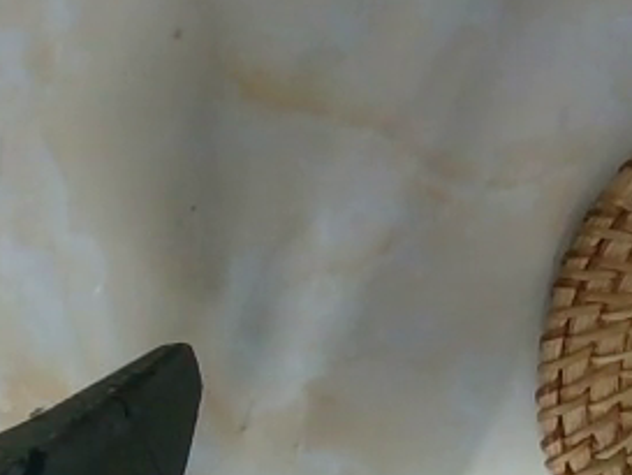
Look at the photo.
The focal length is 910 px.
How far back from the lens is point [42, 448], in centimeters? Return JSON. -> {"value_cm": 10.6}
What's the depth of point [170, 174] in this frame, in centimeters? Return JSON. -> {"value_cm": 16.3}
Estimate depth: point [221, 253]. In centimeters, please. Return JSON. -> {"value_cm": 16.3}
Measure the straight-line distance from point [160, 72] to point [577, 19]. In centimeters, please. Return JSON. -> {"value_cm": 7.1}
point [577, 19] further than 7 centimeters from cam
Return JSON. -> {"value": true}
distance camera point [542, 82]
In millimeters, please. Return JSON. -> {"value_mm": 146}
